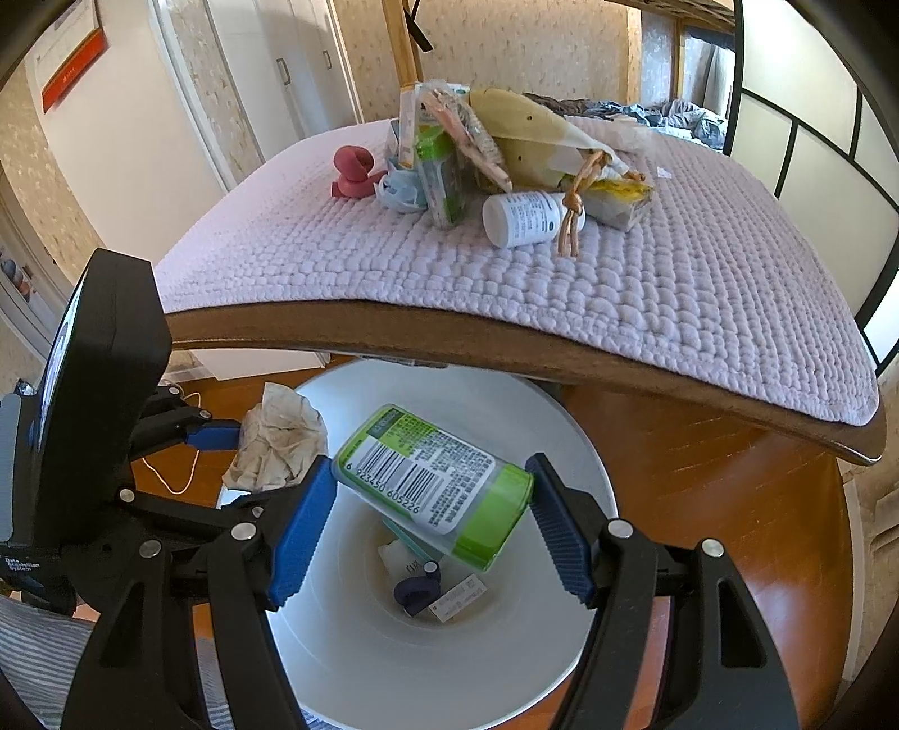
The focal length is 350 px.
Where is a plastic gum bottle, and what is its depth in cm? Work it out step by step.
Location: (432, 477)
Edge pixels: (407, 530), (454, 435)
Apparent size = √((454 − 407)² + (530 − 435)²) = 106 px
True size ≈ 3.4 cm
Distance = focal length × true size / apparent size = 350 × 3.4 / 106 = 11.2 cm
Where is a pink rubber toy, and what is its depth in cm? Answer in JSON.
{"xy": [354, 171], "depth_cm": 23.3}
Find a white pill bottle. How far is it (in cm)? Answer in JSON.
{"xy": [520, 219], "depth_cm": 16.8}
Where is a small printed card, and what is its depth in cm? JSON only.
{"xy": [458, 601], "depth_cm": 34.9}
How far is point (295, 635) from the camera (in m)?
0.199
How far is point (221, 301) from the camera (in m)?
0.218
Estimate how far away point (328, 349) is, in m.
0.187
